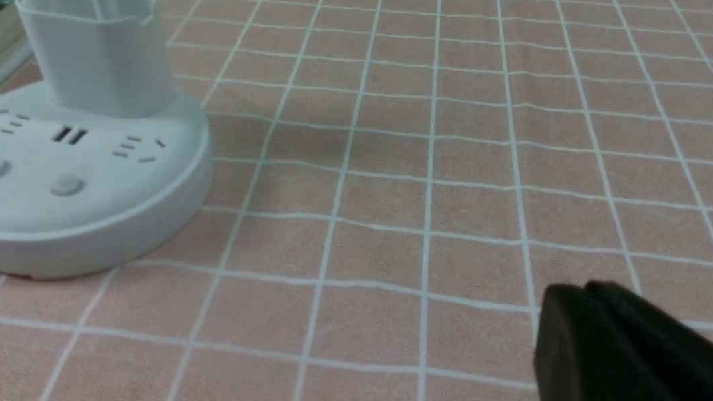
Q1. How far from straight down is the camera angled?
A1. Approximately 46 degrees.

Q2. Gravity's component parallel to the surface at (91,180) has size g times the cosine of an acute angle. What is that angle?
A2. Approximately 87 degrees.

